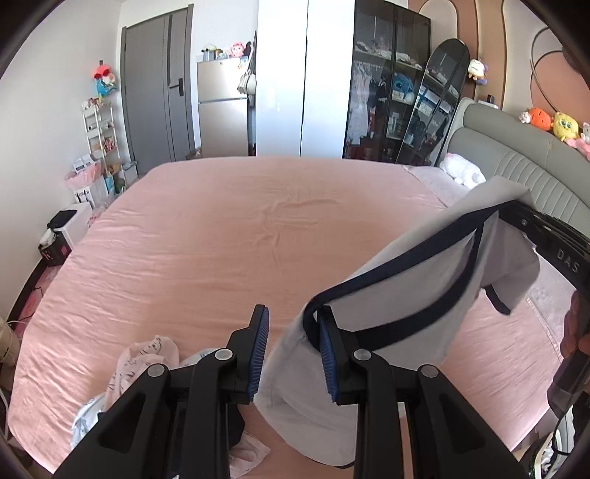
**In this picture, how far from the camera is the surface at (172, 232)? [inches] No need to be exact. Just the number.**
23

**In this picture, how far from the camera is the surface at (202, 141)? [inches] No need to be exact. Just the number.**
68

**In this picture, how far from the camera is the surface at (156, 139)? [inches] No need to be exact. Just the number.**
77

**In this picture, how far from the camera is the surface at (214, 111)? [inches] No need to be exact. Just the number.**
61

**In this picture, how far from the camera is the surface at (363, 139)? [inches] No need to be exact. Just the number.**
71

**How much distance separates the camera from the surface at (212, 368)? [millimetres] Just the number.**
66

